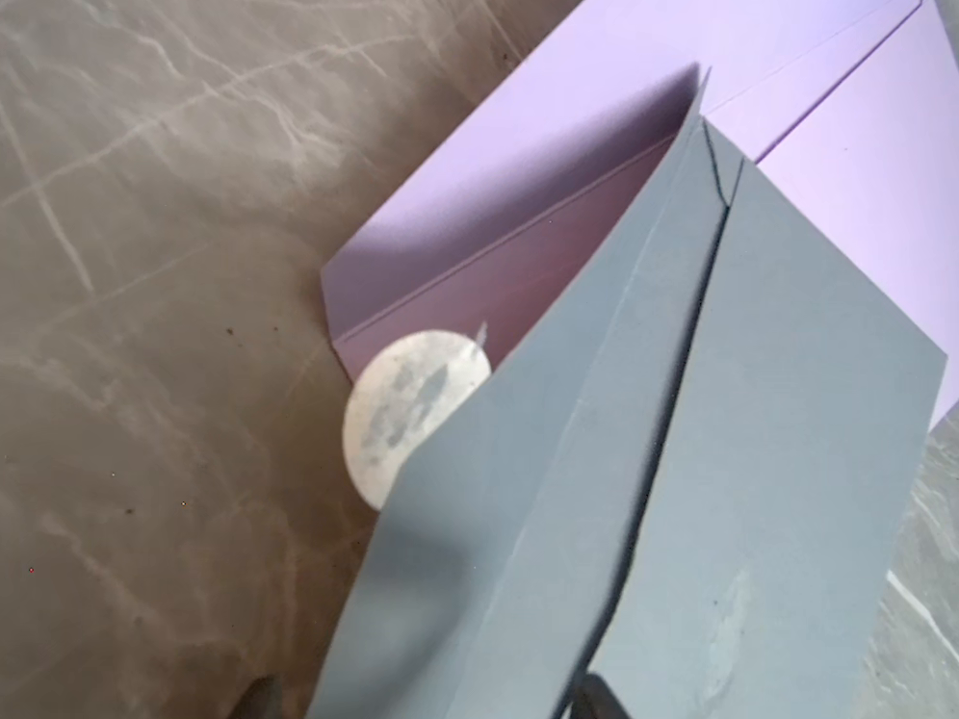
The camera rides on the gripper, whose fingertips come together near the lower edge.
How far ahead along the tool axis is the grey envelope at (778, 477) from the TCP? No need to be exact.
About 7 centimetres along the axis.
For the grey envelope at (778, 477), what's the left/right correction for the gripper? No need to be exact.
Around 9 centimetres to the right.
